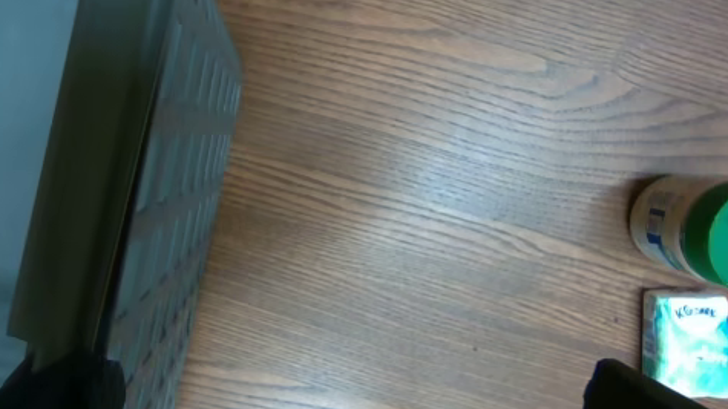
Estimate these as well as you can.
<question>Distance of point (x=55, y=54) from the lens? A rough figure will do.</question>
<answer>About 344 mm</answer>
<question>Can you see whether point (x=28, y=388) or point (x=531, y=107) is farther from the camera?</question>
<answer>Point (x=531, y=107)</answer>
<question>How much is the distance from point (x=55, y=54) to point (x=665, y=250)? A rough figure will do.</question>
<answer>About 439 mm</answer>
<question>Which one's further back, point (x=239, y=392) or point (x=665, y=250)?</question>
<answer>Point (x=239, y=392)</answer>
